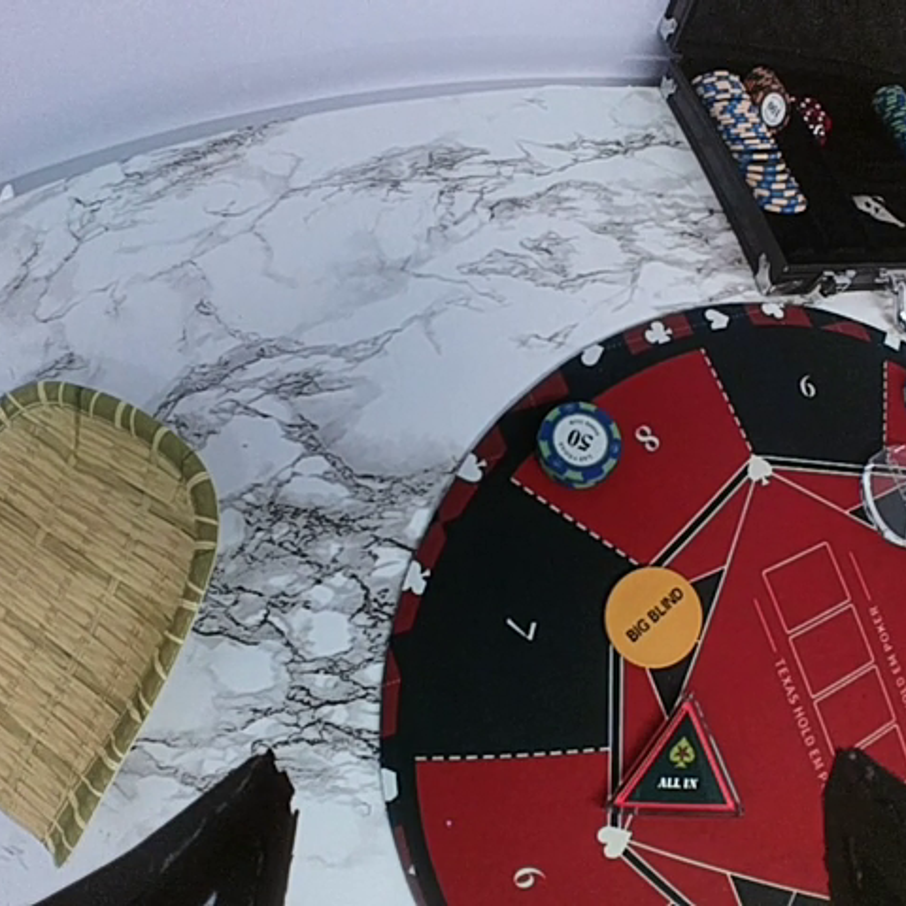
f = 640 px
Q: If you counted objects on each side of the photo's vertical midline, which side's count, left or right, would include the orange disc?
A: Right.
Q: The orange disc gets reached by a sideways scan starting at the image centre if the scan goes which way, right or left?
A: Right.
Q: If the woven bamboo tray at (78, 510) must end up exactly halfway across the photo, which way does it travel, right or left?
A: Right.
